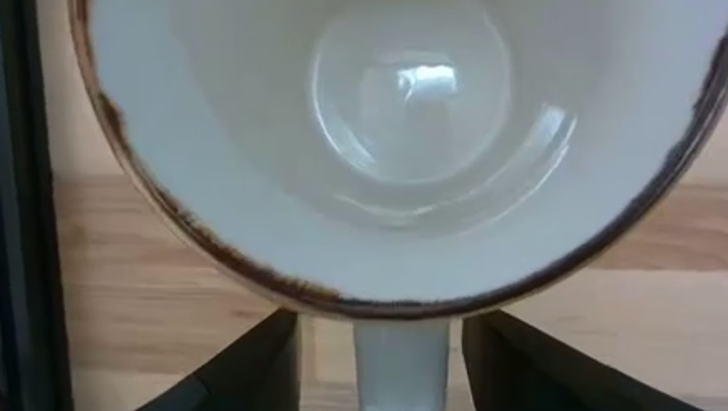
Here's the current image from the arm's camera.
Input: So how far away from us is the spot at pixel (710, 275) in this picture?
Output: 0.186 m.
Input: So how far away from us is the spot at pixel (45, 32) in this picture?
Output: 0.194 m.
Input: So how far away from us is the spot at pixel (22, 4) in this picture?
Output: 0.188 m.
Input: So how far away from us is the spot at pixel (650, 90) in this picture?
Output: 0.084 m.
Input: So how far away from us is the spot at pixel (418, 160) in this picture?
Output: 0.181 m.
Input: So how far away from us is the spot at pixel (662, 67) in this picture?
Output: 0.082 m.
